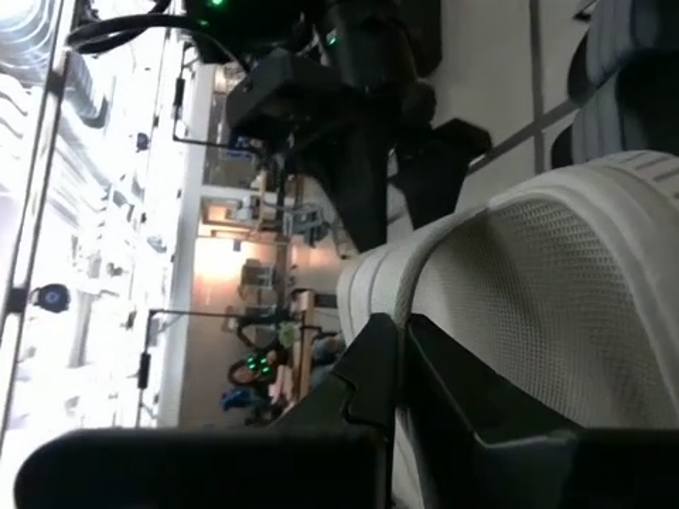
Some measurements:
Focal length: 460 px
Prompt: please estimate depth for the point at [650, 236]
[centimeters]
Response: 10 cm

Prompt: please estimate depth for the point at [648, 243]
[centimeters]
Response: 10 cm

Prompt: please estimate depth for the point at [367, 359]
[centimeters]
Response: 8 cm

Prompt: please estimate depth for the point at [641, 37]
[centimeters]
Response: 32 cm

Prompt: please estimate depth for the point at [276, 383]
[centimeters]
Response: 341 cm

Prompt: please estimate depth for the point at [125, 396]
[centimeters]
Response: 418 cm

